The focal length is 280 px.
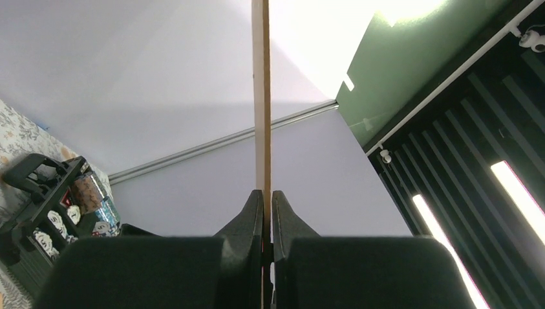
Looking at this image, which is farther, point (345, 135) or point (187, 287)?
point (345, 135)

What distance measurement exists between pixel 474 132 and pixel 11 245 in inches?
98.31

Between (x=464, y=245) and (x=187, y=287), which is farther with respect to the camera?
(x=464, y=245)

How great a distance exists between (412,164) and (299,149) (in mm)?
1933

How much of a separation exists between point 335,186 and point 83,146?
0.841 m

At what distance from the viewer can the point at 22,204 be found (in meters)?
0.476

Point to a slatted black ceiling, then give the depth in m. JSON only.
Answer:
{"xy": [451, 128], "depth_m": 2.202}

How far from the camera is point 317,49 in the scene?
0.843 metres

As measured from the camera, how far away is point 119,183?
1.008 meters

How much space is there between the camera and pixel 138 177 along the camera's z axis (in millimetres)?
1024

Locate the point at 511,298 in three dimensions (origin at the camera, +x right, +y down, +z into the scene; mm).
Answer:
(1761, 1059, 2014)

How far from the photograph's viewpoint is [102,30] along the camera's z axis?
0.505 m

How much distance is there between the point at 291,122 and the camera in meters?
1.154

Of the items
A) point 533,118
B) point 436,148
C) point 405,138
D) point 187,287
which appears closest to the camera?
point 187,287

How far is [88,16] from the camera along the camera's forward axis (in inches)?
18.64

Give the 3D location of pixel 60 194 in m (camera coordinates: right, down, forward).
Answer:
(-0.399, 0.074, 0.519)

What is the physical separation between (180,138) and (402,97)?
1826 millimetres

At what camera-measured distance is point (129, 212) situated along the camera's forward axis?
0.975 m
